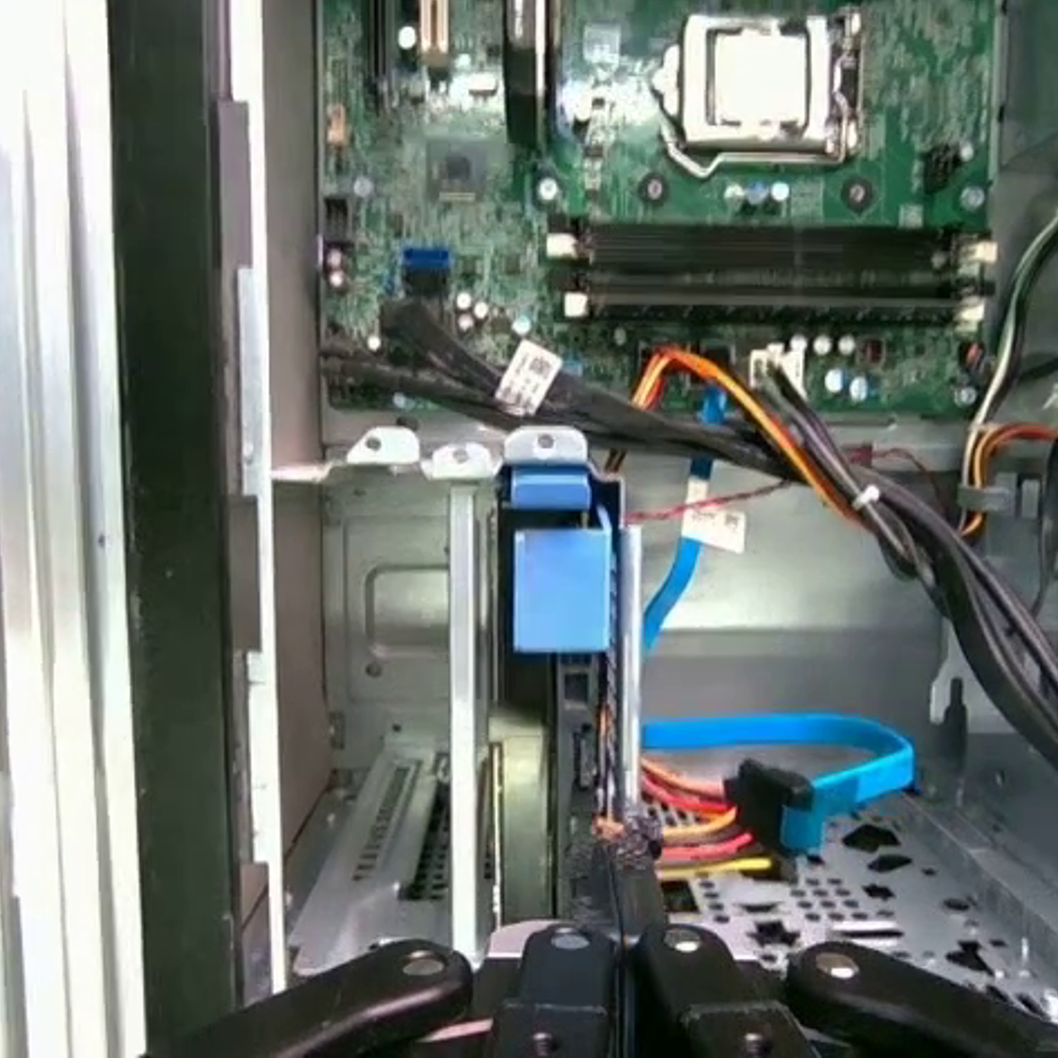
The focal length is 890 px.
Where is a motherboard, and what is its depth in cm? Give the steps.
Location: (608, 171)
Opposite edges: (319, 199), (987, 199)
Apparent size = 987 - 319 = 668 px
Real size ≈ 24.2 cm
Distance from the camera = focal length × real size / apparent size = 890 × 24.2 / 668 = 32.2 cm
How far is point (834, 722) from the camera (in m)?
0.23
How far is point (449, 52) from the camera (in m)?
0.31
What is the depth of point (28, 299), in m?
0.33
